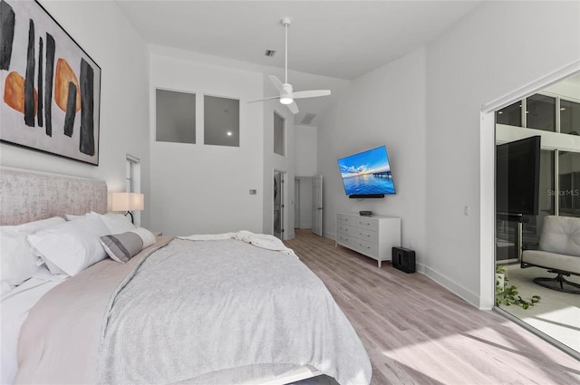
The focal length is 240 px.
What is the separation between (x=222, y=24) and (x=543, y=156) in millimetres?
4166

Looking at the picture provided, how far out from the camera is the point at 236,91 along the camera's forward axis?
5.13 metres

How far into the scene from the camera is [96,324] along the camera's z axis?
3.70 ft

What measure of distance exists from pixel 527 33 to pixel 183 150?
504 centimetres

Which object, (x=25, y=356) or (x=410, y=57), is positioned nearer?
(x=25, y=356)

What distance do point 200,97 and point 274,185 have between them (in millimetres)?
2448

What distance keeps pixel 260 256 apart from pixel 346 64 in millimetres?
4156

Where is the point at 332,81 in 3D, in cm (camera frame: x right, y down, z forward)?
(95, -249, 549)

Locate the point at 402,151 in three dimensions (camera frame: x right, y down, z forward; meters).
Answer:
(1.93, -0.70, 4.17)

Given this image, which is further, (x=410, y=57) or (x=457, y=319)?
(x=410, y=57)

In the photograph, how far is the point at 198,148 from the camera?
4.91 metres

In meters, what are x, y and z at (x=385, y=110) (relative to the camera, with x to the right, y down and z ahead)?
(1.79, -1.54, 4.55)

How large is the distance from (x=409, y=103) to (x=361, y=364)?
12.8 feet

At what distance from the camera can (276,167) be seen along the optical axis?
6.04m

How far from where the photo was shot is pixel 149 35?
3.89 m

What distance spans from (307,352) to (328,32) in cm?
399

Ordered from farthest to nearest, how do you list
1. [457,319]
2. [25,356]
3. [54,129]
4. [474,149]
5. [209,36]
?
[209,36] → [474,149] → [457,319] → [54,129] → [25,356]

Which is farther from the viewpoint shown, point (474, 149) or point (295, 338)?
point (474, 149)

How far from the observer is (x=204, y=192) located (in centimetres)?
492

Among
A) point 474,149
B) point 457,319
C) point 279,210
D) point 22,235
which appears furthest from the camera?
point 279,210

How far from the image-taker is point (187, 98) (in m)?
4.93

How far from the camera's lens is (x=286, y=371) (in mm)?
1455

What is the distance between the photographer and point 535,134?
8.09 ft
